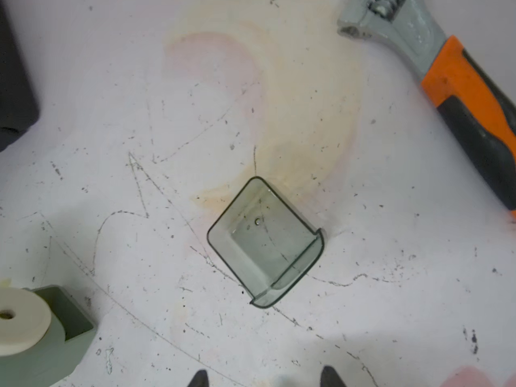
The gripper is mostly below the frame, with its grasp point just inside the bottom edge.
left or right from the gripper to the orange-handled wrench: right
wrist-cam vertical offset from the tool axis to the orange-handled wrench: 6.9 centimetres up
fingertip offset to the tray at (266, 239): 0.2 centimetres right / 0.0 centimetres up / 9.9 centimetres forward
